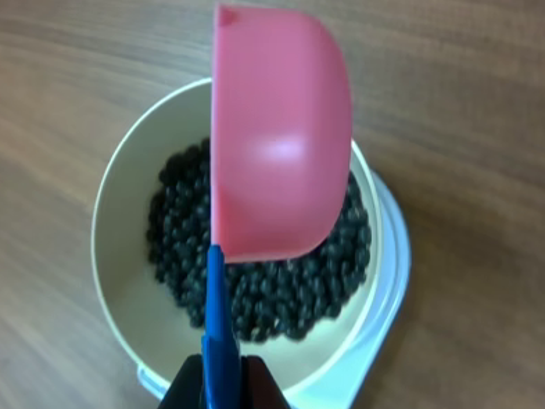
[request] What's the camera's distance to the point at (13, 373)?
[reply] 426 millimetres.
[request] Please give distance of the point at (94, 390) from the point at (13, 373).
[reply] 114 millimetres.
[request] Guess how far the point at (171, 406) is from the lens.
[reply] 68 millimetres.
